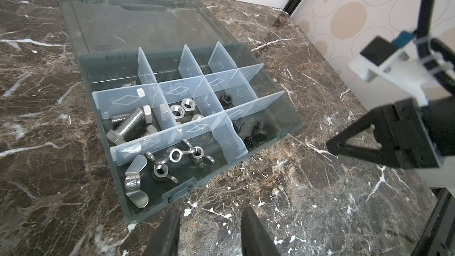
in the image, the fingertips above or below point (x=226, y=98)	below
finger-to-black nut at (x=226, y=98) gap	26 centimetres
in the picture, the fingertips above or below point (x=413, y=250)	above
